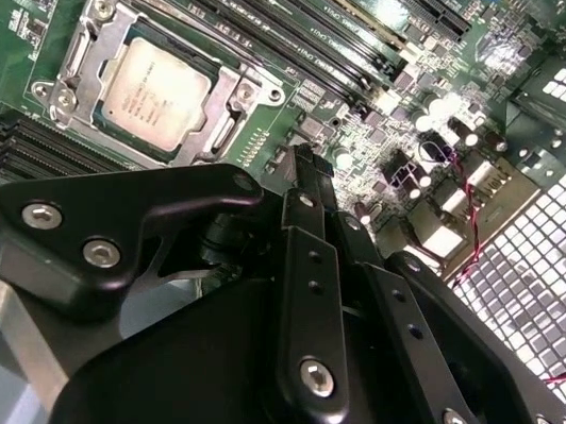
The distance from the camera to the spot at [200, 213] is ten centimetres.
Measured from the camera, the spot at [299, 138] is twenty centimetres away.
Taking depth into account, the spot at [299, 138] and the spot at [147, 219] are thirteen centimetres apart.
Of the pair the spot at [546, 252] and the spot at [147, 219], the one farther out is the spot at [546, 252].
